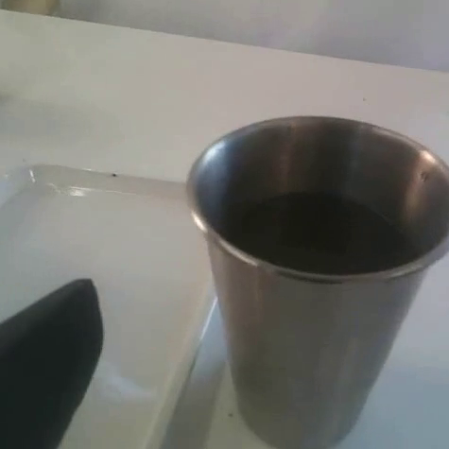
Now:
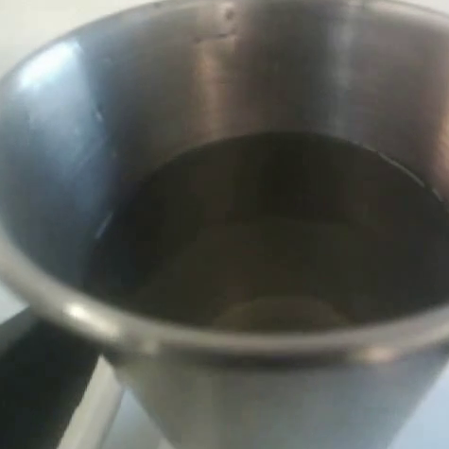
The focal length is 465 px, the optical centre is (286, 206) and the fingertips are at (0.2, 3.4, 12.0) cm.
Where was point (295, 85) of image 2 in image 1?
[330, 169]
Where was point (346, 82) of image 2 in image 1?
[355, 168]
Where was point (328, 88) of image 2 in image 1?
[345, 170]
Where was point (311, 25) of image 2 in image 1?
[339, 137]
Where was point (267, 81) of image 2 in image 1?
[314, 166]
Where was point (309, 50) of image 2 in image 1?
[337, 150]
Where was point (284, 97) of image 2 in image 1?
[323, 175]
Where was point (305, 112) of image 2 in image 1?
[335, 184]
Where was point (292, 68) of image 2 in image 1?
[329, 159]
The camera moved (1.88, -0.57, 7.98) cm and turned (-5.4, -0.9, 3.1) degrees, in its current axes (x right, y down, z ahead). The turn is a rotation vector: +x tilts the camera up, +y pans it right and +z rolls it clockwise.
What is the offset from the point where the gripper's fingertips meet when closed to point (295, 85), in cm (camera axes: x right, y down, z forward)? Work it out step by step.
Match in image 1: (330, 169)
Lens distortion: small
With the camera's turn undone = (330, 169) rotated by (5.4, 0.9, -3.1) degrees = (335, 122)
Parallax in x = 335 - 295 = 40 px
Pixels from centre = 335 - 286 = 49 px
Depth = (focal length * move right - pixels from centre * move ahead) / parallax = (465 * 1.88 - 49 * 7.98) / 40 = (874.2 - 391.02) / 40 = 483.18 / 40 = 12.1 cm
Right of the camera = (x - centre x) * depth / focal length = (295 - 286) * 12.1 / 465 = 0.2 cm
Down from the camera = (y - centre y) * depth / focal length = (85 - 206) * 12.1 / 465 = -3.1 cm
Offset = (right, down, depth) - fingertips = (0.2, -3.1, 12.1) - (0.2, 3.4, 12.0) = (0.0, -6.5, 0.1) cm
Between the fingers? no
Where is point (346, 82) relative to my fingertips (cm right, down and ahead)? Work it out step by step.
Match in image 1: (355, 168)
Lens distortion: small
With the camera's turn undone = (355, 168) rotated by (5.4, 0.9, -3.1) degrees = (360, 119)
Parallax in y = 119 - 82 = 37 px
Pixels from centre = 119 - 206 = -87 px
Depth = (focal length * move down - pixels from centre * move ahead) / parallax = (465 * (-0.57) - (-87) * 7.98) / 37 = (-265.05 - (-694.26)) / 37 = 429.21 / 37 = 11.6 cm
Right of the camera = (x - centre x) * depth / focal length = (346 - 286) * 11.6 / 465 = 1.5 cm
Down from the camera = (y - centre y) * depth / focal length = (82 - 206) * 11.6 / 465 = -3.1 cm
Offset = (right, down, depth) - fingertips = (1.5, -3.1, 11.6) - (0.2, 3.4, 12.0) = (1.3, -6.5, -0.4) cm
Between the fingers? no
